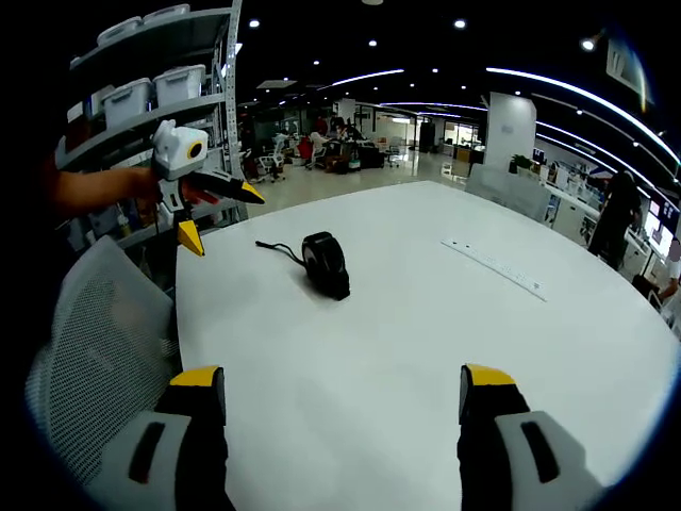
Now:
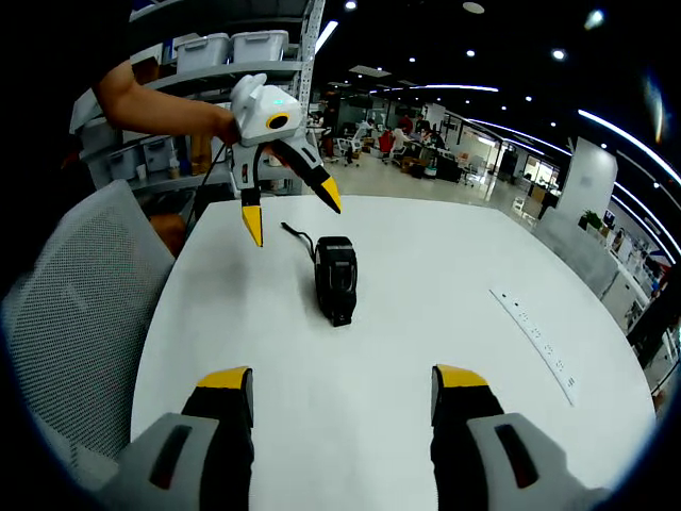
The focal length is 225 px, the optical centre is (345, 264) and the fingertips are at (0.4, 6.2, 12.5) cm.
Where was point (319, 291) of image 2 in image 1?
[316, 279]
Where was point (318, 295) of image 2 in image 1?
[315, 283]
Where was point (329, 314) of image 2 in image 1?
[331, 293]
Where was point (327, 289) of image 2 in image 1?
[325, 272]
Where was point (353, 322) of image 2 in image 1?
[351, 293]
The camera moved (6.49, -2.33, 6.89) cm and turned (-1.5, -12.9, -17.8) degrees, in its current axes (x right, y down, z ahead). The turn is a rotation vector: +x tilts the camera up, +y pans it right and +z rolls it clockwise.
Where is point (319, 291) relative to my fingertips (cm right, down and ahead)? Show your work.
Same point in image 1: (316, 279)
Lens distortion: small
Corrected for the turn = (316, 279) rotated by (1.5, 12.9, 17.8) degrees = (364, 271)
Parallax in x = 364 − 319 = 45 px
Pixels from centre = 364 − 345 = 19 px
Depth = (focal length × move right − pixels from centre × move ahead) ÷ parallax = (225 × 6.49 − 19 × 6.89) ÷ 45 = (1460.25 − 130.91) ÷ 45 = 1329.34 ÷ 45 = 29.5 cm
Right of the camera = (x − centre x) × depth ÷ focal length = (319 − 345) × 29.5 ÷ 225 = -3.4 cm
Down from the camera = (y − centre y) × depth ÷ focal length = (291 − 264) × 29.5 ÷ 225 = 3.5 cm
From the fingertips = (right, down, depth) − fingertips = (-3.4, 3.5, 29.5) − (0.4, 6.2, 12.5) = (-3.8, -2.7, 17.0) cm
If I closed now, would that point be between the fingertips? no
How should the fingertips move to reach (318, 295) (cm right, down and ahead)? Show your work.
Same point in image 1: (315, 283)
Lens distortion: small
Corrected for the turn = (315, 283) rotated by (1.5, 12.9, 17.8) degrees = (362, 275)
Parallax in x = 362 − 318 = 44 px
Pixels from centre = 362 − 345 = 17 px
Depth = (focal length × move right − pixels from centre × move ahead) ÷ parallax = (225 × 6.49 − 17 × 6.89) ÷ 44 = (1460.25 − 117.13) ÷ 44 = 1343.12 ÷ 44 = 30.5 cm
Right of the camera = (x − centre x) × depth ÷ focal length = (318 − 345) × 30.5 ÷ 225 = -3.7 cm
Down from the camera = (y − centre y) × depth ÷ focal length = (295 − 264) × 30.5 ÷ 225 = 4.2 cm
From the fingertips = (right, down, depth) − fingertips = (-3.7, 4.2, 30.5) − (0.4, 6.2, 12.5) = (-4.1, -2.0, 18.0) cm
If I closed now, would that point be between the fingertips? no
